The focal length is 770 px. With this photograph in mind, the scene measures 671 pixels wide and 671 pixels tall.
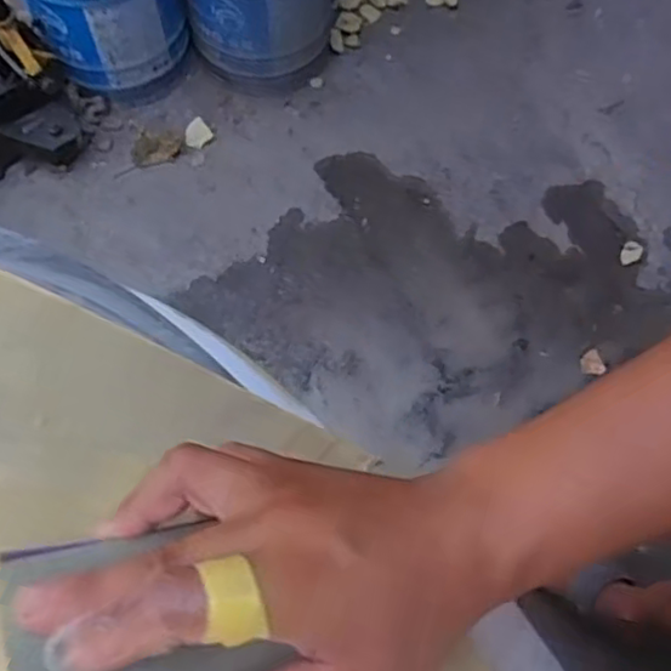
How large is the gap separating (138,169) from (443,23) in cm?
68.2

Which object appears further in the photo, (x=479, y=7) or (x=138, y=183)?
(x=479, y=7)

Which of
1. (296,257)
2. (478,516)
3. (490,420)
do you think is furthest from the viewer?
(296,257)

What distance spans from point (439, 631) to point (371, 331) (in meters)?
1.027

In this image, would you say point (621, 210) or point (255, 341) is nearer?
point (255, 341)

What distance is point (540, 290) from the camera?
1.307m

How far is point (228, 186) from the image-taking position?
140.4 cm

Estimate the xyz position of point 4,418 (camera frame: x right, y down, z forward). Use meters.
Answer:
(-0.141, 0.036, 0.338)

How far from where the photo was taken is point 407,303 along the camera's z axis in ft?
4.217

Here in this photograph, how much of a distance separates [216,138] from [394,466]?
0.700 meters

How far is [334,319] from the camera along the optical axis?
4.171ft

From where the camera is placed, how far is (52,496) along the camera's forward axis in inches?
12.29

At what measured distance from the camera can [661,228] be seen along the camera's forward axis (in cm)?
135.4

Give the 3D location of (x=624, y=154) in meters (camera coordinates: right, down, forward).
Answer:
(0.543, -0.338, 1.421)

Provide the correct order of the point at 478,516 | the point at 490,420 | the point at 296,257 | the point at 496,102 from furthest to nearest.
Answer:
1. the point at 496,102
2. the point at 296,257
3. the point at 490,420
4. the point at 478,516

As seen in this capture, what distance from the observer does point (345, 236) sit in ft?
4.435

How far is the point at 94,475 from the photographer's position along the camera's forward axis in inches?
12.68

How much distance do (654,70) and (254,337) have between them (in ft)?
3.088

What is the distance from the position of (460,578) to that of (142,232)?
1206 millimetres

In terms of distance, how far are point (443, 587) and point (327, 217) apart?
1.168 m

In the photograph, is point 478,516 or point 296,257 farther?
point 296,257

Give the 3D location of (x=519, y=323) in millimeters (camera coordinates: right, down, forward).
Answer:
(314, -20, 1281)

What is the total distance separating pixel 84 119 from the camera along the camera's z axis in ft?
4.734
